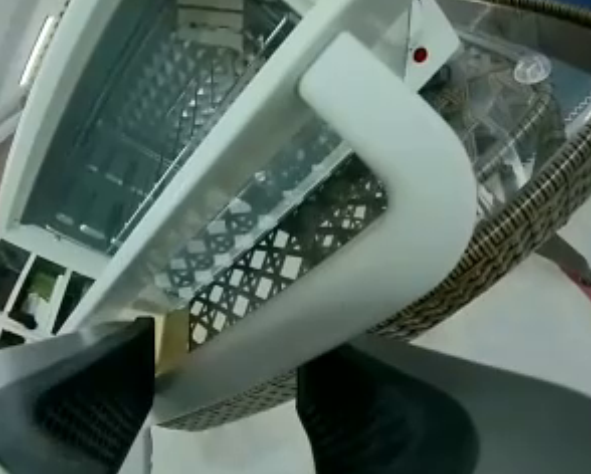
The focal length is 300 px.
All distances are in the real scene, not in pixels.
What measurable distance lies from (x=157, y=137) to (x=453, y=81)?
420mm

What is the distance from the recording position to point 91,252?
0.29 metres

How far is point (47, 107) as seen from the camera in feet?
0.52

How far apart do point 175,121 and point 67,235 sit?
0.25m

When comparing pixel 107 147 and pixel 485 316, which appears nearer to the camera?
pixel 107 147

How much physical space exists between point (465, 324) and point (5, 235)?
978 mm

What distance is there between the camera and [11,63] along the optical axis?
251.3cm

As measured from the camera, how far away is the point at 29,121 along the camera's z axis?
0.522 feet

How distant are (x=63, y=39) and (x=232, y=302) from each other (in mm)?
322

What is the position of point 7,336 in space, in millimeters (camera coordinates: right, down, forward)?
(-2373, 1008, 1891)

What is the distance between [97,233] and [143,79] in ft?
0.79

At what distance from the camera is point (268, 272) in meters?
0.34

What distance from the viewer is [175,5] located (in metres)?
0.26

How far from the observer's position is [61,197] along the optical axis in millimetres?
285

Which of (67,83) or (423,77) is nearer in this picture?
(67,83)

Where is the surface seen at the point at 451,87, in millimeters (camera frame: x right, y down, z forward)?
(146, -126, 246)

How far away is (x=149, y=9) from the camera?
186 millimetres

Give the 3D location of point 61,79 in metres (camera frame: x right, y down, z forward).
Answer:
(-0.158, -0.104, 0.148)

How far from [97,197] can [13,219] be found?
12.0cm

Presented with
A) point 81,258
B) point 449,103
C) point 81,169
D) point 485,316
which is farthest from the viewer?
point 485,316

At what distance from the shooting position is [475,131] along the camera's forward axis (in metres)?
0.23

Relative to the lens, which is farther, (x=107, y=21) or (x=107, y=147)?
(x=107, y=147)

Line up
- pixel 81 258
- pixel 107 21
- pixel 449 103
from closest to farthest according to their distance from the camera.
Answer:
1. pixel 107 21
2. pixel 449 103
3. pixel 81 258
